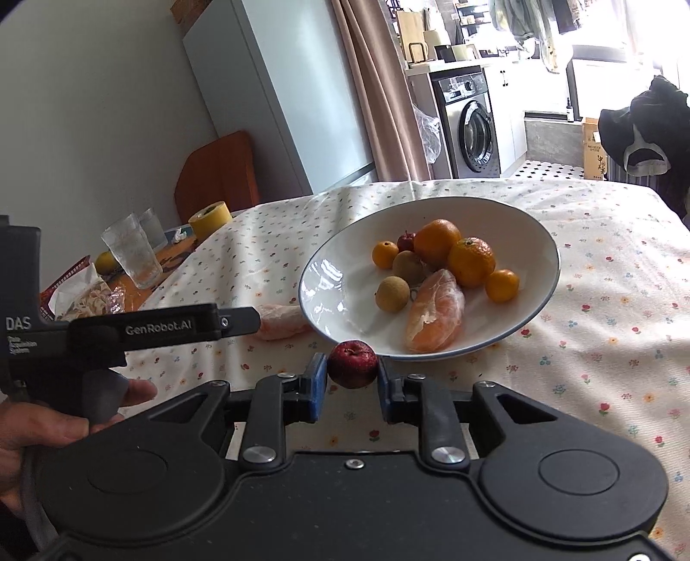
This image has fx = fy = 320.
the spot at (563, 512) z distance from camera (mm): 34
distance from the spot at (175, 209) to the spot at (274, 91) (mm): 689
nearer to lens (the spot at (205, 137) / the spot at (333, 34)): spot at (333, 34)
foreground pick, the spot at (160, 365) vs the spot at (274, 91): spot at (160, 365)
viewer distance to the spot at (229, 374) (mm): 240
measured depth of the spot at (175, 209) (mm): 1201
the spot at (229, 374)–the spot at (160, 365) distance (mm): 115
